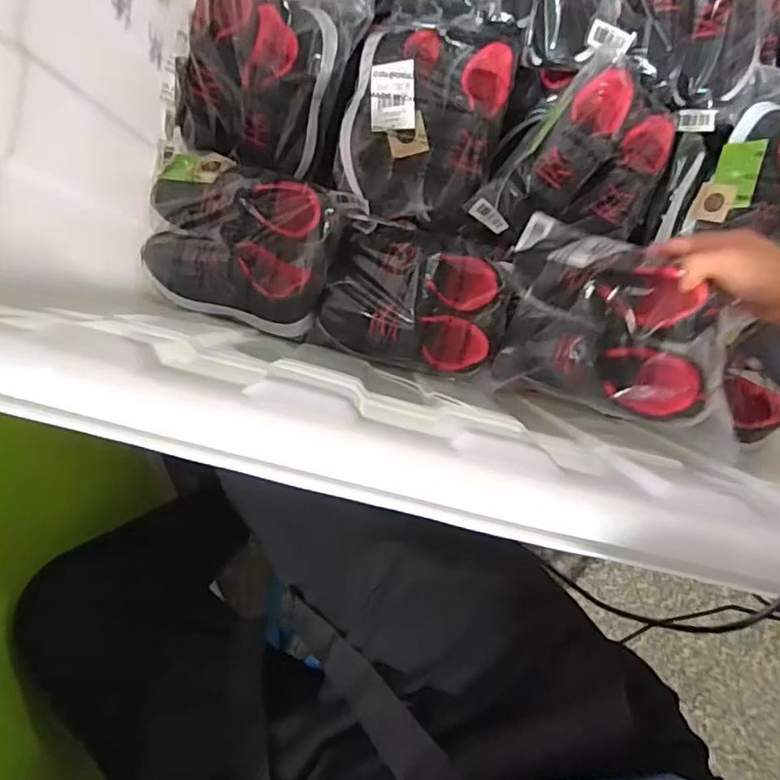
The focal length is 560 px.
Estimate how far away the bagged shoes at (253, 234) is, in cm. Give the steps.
Endpoints: (151, 192), (334, 250)
Actual size: about 22.9 cm
Size in pixels = sqrt((334 - 151)^2 + (250 - 192)^2) = 192 px
Distance from the camera = focal length * actual size / size in pixels = 560 * 22.9 / 192 = 66.8 cm
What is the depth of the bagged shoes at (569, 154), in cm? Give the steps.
Endpoints: (630, 63), (504, 249)
Actual size: about 26.7 cm
Size in pixels = sqrt((630 - 504)^2 + (249 - 63)^2) = 225 px
Distance from the camera = focal length * actual size / size in pixels = 560 * 26.7 / 225 = 66.5 cm
